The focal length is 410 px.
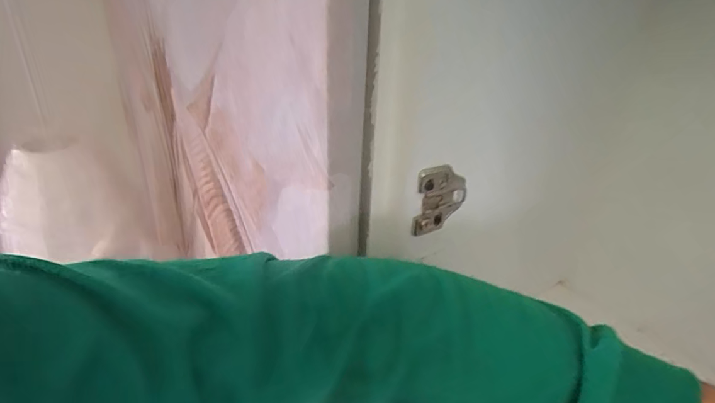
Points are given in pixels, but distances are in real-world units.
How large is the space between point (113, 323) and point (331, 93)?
0.163 metres

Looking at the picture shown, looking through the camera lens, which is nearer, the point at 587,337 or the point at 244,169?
the point at 587,337

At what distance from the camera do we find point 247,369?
19.1 cm

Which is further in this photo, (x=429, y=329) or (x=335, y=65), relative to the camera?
(x=335, y=65)

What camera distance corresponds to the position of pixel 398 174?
31.2cm

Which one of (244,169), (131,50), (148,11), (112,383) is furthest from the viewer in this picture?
(131,50)

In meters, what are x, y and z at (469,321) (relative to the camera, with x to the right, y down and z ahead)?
(0.059, 0.063, 0.219)

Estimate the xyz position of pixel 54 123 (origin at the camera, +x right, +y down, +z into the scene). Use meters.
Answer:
(-0.766, -0.196, 1.044)

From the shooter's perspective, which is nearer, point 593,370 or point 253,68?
point 593,370

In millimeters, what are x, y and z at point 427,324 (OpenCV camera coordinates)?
(36, 64, 216)

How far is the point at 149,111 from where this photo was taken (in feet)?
2.823

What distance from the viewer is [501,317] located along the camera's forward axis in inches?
8.80

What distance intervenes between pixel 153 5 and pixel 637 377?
1.978 feet

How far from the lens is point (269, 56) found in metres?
0.301

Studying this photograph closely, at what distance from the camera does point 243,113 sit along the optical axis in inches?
16.74

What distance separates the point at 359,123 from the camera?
0.897ft

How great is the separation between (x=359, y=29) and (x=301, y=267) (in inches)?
5.82

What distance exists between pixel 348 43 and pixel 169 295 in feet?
0.550

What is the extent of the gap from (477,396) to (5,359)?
0.203 metres

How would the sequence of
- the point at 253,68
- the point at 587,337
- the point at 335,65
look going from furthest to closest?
the point at 253,68 > the point at 335,65 > the point at 587,337

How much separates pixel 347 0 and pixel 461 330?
190 millimetres

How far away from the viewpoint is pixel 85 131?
1050 millimetres

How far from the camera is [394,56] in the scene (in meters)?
0.265
